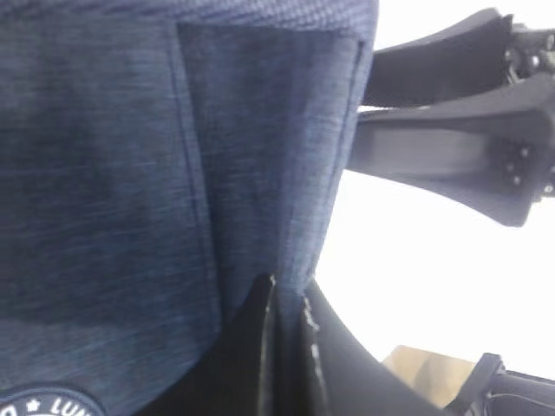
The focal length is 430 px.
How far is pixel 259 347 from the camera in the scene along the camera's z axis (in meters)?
0.081

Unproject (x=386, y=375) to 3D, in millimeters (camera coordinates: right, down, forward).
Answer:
(18, 30, 72)

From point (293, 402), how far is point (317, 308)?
0.023 metres

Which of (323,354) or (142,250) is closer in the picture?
(323,354)

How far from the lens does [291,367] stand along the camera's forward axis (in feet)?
0.328

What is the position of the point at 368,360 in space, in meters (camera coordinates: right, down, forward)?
(0.016, 0.030, 0.077)

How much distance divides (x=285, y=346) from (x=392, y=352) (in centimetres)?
44.5

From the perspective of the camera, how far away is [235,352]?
79 millimetres

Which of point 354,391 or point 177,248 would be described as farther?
point 177,248

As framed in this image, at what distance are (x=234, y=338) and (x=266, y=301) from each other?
16 mm

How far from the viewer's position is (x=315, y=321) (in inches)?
3.56

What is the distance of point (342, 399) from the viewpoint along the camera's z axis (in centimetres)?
6.4

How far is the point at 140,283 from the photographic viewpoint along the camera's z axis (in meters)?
0.123

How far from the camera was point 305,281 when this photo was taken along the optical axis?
0.353ft

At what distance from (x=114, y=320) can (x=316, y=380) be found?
0.070 m

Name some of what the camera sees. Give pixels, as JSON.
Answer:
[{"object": "lunch bag", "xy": [130, 173]}]

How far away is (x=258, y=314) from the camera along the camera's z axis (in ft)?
0.304

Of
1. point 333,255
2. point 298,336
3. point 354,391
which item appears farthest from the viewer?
point 333,255
